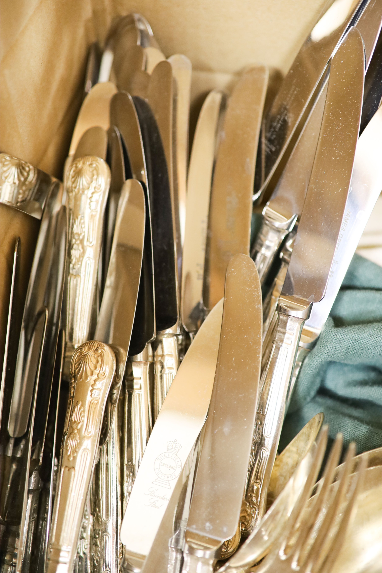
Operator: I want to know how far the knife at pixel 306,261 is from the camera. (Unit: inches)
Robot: Estimated at 8.7 in.
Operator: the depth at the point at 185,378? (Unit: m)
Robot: Roughly 0.209 m from the viewpoint.
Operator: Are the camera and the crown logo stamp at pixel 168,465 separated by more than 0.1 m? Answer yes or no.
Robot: Yes.
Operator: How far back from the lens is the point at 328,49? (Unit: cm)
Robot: Roughly 24.9 cm.
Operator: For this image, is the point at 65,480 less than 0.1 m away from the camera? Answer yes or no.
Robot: No.
